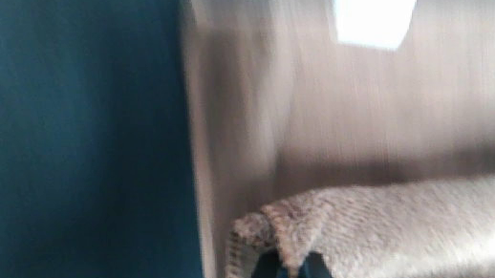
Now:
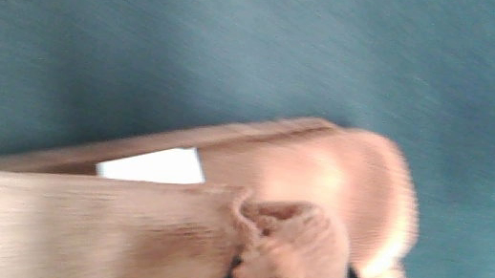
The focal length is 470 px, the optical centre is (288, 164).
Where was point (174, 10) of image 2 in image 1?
out of view
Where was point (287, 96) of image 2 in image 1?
out of view
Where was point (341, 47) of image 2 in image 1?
out of view
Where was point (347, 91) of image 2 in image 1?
out of view
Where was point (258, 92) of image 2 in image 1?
out of view
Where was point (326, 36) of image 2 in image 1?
out of view
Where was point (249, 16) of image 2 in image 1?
out of view
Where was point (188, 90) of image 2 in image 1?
out of view
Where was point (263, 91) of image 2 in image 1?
out of view
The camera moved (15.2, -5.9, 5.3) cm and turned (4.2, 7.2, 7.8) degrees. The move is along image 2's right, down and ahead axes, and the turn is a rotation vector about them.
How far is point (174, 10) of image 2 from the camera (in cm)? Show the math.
Match in image 1: out of view, so can't triangulate
Estimated depth ≈ 20.3 cm
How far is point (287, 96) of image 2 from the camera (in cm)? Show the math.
Match in image 1: out of view, so can't triangulate
Estimated depth ≈ 22.6 cm
